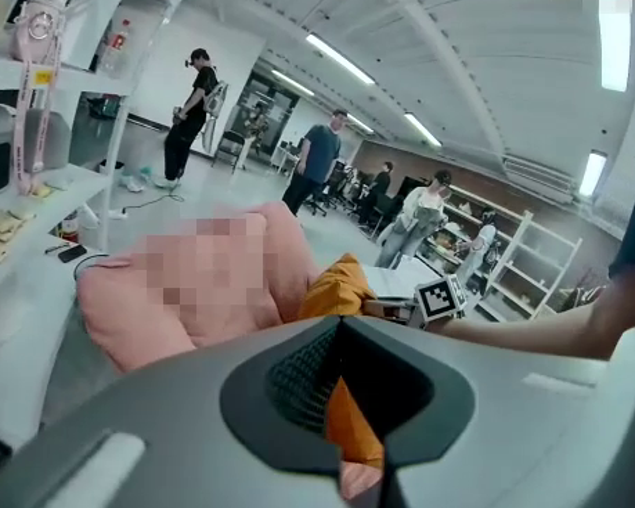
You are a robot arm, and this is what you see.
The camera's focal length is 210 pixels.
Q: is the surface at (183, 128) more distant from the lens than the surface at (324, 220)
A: No.
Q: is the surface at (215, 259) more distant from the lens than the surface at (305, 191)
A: No.
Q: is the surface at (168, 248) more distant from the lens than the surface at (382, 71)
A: No.
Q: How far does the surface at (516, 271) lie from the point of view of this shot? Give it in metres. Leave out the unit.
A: 2.9
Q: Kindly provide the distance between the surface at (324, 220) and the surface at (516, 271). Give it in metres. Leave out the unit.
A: 3.8
